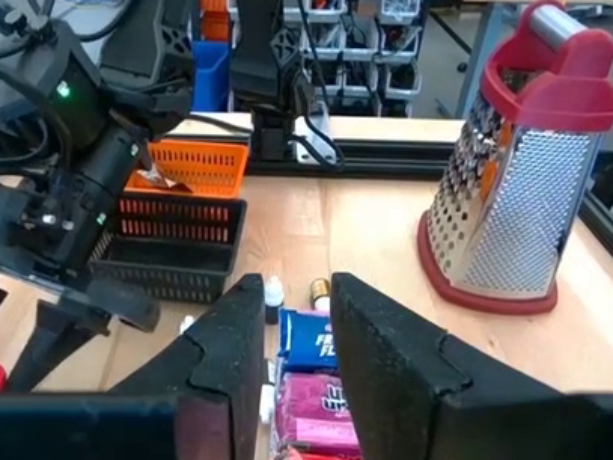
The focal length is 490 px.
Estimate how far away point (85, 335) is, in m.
0.320
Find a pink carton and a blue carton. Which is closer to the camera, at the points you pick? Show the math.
Pink carton: at (314, 423), depth ≈ 23.1 cm
Blue carton: at (308, 350), depth ≈ 26.0 cm
Comparison: 23.1 < 26.0
Answer: pink carton
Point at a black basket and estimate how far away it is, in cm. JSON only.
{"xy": [166, 249], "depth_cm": 51.6}
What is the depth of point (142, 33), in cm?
35.8
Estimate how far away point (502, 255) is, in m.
0.420
